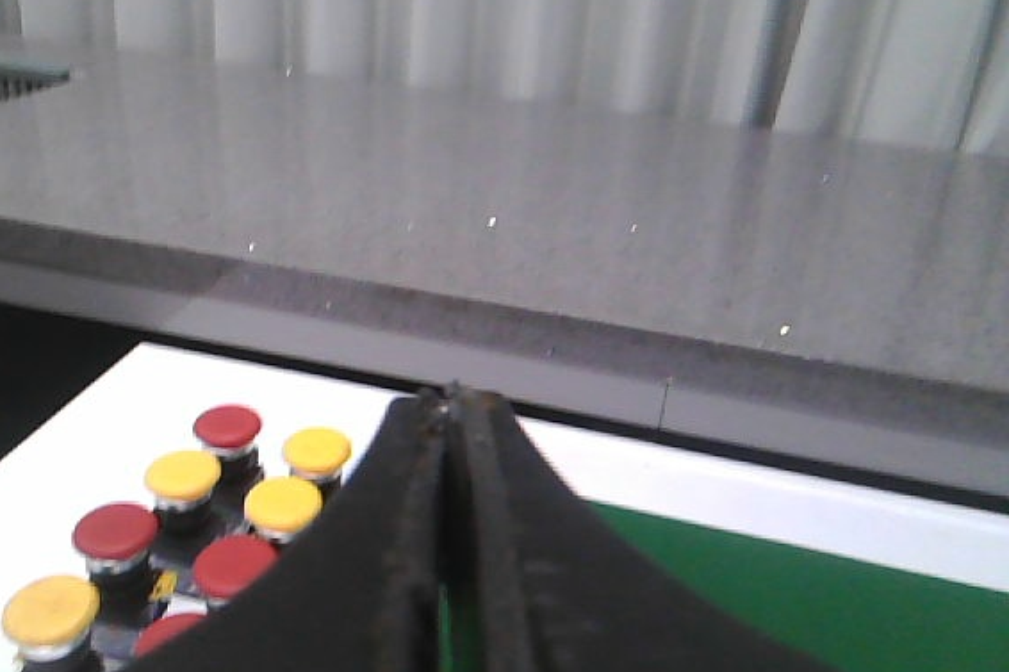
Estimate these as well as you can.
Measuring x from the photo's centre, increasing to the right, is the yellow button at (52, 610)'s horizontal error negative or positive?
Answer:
negative
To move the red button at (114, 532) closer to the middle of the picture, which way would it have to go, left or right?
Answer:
right
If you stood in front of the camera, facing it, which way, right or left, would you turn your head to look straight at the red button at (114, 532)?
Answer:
right
